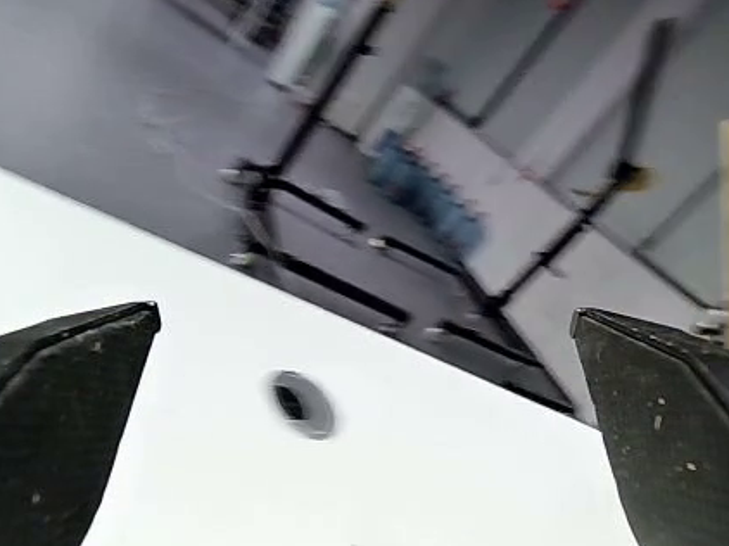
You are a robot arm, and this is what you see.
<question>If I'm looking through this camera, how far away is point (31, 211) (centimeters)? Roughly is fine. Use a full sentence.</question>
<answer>The depth of point (31, 211) is 35 cm.</answer>
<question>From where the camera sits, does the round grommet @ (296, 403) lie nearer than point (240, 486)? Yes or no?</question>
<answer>no</answer>
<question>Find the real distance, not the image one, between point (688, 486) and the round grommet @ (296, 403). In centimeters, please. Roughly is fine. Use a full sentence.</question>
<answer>The vector from point (688, 486) to the round grommet @ (296, 403) has a length of 31 cm.</answer>
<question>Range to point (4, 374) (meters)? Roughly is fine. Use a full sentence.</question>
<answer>Point (4, 374) is at a depth of 0.06 m.</answer>
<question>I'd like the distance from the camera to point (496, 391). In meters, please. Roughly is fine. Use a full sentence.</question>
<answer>Point (496, 391) is at a depth of 0.58 m.</answer>
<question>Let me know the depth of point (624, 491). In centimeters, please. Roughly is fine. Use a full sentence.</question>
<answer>The camera is separated from point (624, 491) by 8 cm.</answer>
